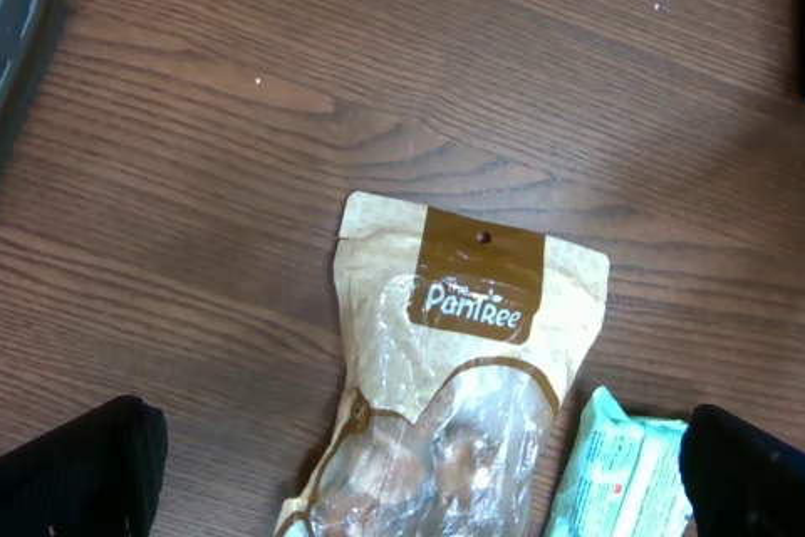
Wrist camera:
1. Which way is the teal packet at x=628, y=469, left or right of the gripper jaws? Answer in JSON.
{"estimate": "right"}
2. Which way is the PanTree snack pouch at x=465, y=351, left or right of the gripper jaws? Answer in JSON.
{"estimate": "right"}
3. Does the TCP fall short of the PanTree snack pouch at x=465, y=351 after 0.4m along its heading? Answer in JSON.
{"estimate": false}
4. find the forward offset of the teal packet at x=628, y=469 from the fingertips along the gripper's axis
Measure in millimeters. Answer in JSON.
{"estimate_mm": 133}
